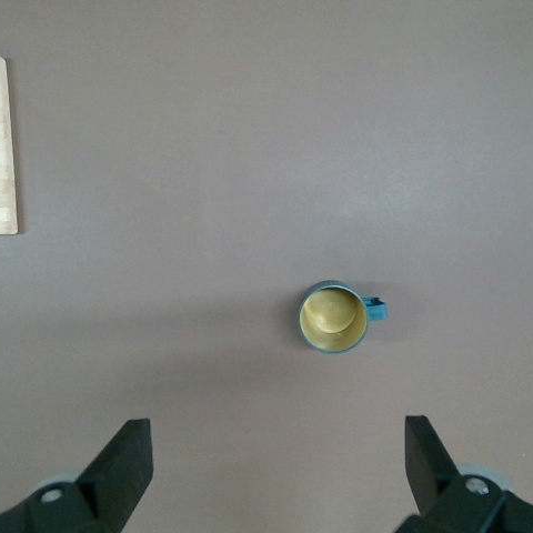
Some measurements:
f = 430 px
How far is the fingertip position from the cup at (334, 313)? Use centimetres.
Straight-line range from the fingertips to the cup at (334, 313): 43.3 centimetres.
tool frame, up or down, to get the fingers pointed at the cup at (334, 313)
In the end effector's frame, pointing straight at the cup at (334, 313) requires the gripper to move down.
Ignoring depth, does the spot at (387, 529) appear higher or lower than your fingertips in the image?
The spot at (387, 529) is lower in the image.
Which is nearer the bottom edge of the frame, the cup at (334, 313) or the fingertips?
The fingertips are nearer the bottom of the frame than the cup at (334, 313).
